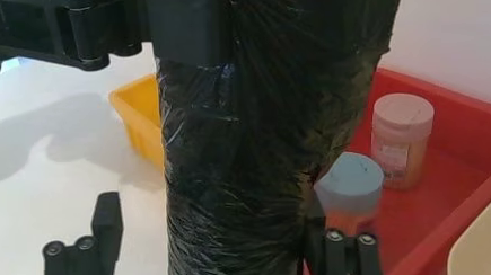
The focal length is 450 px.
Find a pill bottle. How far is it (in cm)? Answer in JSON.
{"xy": [349, 192], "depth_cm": 32.0}
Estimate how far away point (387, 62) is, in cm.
49.9
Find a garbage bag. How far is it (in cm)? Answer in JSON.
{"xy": [256, 124], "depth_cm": 11.1}
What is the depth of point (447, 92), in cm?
43.1
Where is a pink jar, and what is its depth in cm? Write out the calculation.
Location: (402, 114)
Endpoints: (393, 187), (406, 94)
Size in the image = sqrt((406 - 393)^2 + (187 - 94)^2) = 94 px
True size ≈ 8.9 cm
Distance from the camera = focal length * true size / size in the image = 450 * 8.9 / 94 = 42.6 cm
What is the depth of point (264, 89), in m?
0.106
